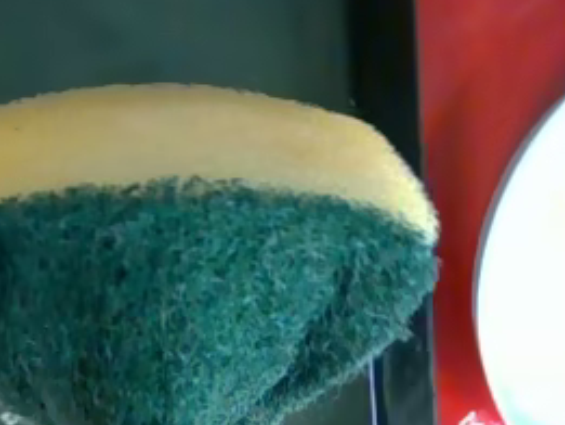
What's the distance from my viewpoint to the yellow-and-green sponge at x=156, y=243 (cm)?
The yellow-and-green sponge at x=156, y=243 sits about 6.5 cm away.
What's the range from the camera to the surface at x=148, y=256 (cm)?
The surface at x=148, y=256 sits about 6.6 cm away.
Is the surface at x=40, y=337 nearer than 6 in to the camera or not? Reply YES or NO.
YES.
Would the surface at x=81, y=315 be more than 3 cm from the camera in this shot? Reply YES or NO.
YES.
